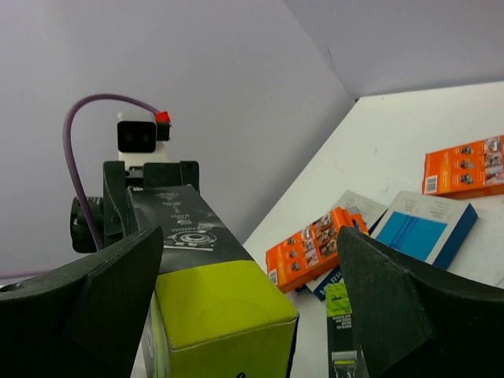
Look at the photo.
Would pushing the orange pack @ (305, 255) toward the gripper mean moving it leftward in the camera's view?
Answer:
yes
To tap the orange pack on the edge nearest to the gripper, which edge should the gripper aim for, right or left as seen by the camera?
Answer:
left
